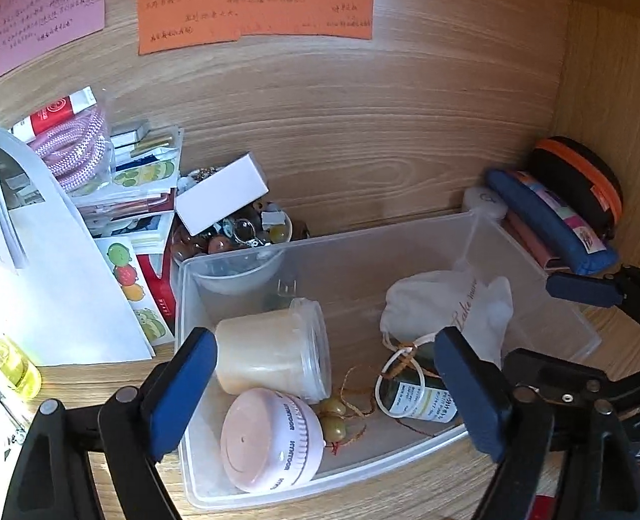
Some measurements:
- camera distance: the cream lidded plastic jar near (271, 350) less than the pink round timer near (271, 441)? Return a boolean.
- False
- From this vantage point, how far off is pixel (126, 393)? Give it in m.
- 0.071 m.
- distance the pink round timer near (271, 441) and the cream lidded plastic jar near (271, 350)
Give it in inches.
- 2.2 in.
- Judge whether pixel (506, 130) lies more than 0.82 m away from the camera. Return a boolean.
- False
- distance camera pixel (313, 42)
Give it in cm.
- 22.3 cm.
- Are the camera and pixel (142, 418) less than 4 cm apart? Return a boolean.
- False
